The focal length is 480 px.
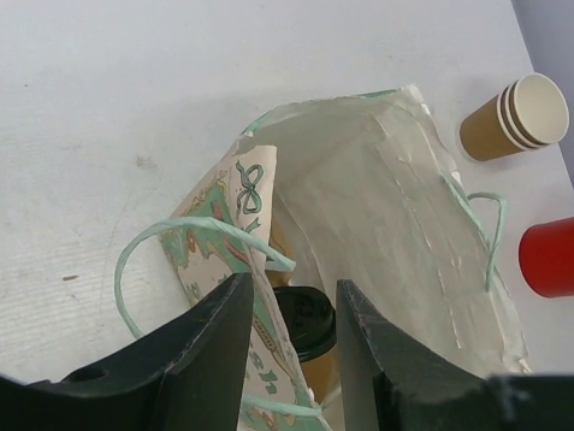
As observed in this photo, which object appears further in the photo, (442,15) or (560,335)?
(442,15)

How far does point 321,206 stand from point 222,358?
0.320 meters

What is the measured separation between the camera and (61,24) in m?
0.474

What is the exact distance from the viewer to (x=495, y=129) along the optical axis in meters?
0.566

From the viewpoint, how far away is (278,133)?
0.880 ft

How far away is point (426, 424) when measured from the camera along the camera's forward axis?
0.044 metres

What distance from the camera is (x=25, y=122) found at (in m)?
0.444

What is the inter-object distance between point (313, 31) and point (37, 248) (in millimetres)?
394

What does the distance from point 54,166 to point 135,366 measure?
1.371 ft

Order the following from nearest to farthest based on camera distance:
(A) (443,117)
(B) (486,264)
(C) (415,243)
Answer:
(B) (486,264), (C) (415,243), (A) (443,117)

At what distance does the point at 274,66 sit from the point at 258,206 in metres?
0.366

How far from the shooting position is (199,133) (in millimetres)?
505

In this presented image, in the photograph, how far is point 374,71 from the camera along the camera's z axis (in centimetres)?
61.1

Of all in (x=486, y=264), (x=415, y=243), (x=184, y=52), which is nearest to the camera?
(x=486, y=264)

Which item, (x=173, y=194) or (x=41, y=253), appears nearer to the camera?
(x=41, y=253)

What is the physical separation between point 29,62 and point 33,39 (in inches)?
0.94

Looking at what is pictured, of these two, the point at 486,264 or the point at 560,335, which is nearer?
the point at 486,264

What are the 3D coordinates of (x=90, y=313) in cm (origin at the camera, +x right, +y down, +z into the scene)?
(-17.6, 8.8, 42.9)

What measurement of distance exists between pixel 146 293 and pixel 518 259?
0.490 metres

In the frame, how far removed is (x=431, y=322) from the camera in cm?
33.4

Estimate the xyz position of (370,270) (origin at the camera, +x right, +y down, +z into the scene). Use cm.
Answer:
(6.9, 4.5, 38.8)

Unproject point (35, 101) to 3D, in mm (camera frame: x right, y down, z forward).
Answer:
(-233, -105, 450)

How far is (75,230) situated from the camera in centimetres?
44.0
